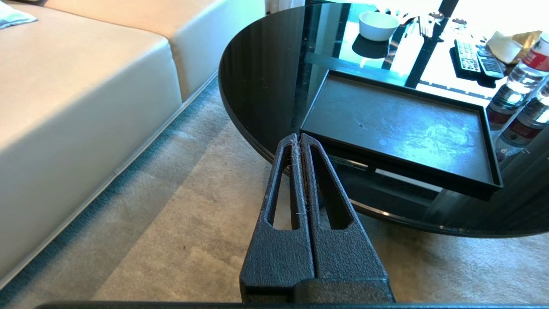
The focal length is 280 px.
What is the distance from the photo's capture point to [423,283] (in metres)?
0.81

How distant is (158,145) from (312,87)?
0.75 meters

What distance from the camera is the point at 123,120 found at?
817mm

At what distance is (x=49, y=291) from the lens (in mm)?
765

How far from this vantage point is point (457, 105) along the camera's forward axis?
637mm

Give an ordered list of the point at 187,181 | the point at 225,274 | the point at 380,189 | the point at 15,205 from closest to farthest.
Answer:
the point at 380,189, the point at 15,205, the point at 225,274, the point at 187,181

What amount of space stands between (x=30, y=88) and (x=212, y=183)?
1.866 ft

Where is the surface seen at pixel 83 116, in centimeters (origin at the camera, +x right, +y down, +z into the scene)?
(-46.9, -11.2, 67.8)

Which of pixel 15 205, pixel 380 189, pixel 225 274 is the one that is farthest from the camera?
pixel 225 274

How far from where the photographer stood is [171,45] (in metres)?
0.93

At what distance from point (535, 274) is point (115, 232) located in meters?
1.29

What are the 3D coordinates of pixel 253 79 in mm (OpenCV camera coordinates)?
(-54, -202, 681)

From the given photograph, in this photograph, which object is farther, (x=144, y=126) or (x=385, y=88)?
(x=144, y=126)

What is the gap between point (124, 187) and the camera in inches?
39.51

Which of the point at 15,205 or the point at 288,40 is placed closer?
the point at 15,205

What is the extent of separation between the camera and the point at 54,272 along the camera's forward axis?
31.38 inches

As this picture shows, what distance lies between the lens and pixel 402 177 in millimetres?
497

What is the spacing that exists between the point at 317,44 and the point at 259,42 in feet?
0.56

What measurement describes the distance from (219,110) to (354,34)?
0.68m

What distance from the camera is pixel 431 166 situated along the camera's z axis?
0.49m

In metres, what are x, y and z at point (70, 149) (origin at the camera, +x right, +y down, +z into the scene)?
(-0.498, -0.030, 0.674)

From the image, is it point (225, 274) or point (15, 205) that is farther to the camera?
point (225, 274)

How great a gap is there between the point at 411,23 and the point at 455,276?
2.761 feet
